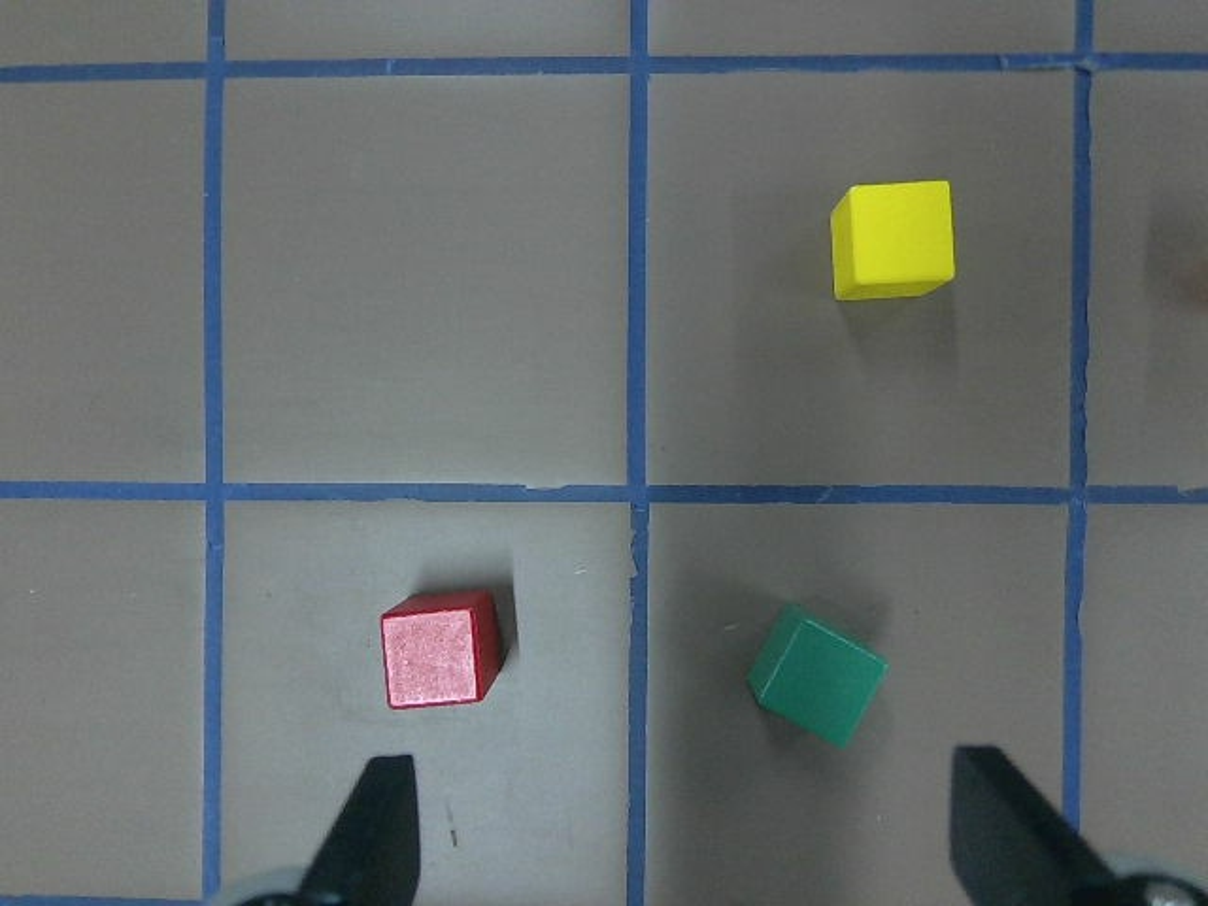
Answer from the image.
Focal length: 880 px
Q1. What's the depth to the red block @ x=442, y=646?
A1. About 43.8 cm

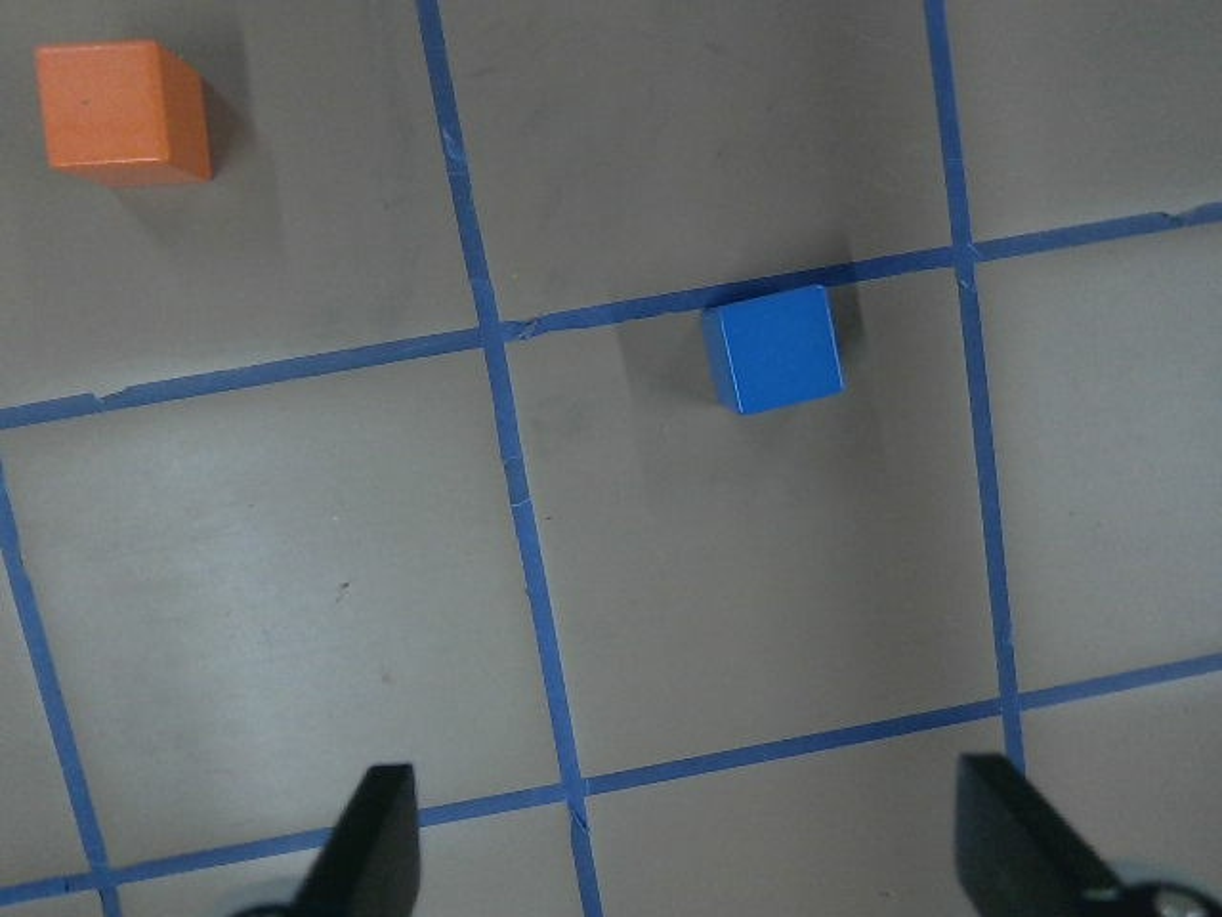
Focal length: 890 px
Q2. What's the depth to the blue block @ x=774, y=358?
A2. About 39.4 cm

